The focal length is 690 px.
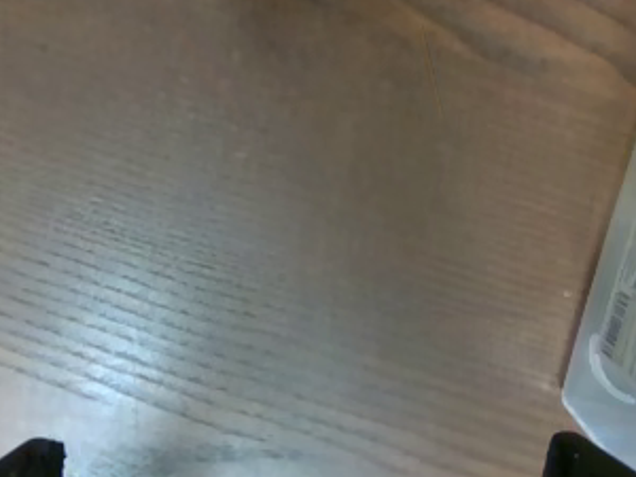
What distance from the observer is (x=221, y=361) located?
0.954 ft

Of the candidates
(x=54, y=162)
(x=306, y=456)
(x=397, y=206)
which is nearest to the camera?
(x=54, y=162)

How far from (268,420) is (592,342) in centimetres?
14.0

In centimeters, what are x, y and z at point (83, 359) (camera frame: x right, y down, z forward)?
(-9.8, 5.0, 28.3)

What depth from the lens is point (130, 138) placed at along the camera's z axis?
0.27 meters

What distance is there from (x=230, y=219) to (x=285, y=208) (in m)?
0.02

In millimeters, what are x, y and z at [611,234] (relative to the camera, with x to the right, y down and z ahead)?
(122, -2, 291)

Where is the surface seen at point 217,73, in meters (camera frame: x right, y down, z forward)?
(-0.039, -0.064, 0.264)

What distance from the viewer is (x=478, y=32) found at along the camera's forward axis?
0.27 m

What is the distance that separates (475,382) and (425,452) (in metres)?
0.04

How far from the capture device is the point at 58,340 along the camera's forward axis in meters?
0.28

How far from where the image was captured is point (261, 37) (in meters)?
0.26

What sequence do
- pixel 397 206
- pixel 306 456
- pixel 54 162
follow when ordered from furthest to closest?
pixel 306 456
pixel 397 206
pixel 54 162

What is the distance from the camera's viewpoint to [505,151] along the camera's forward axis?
0.28 meters

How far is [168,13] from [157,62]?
19 millimetres

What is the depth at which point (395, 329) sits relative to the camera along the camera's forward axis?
297 millimetres

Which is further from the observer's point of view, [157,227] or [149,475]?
[149,475]

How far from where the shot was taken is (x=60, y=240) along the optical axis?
27.1cm

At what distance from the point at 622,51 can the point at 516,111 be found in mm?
49

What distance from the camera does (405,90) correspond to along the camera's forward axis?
274 mm

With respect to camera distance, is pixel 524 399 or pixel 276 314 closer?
pixel 276 314

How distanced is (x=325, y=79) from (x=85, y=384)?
0.16 m
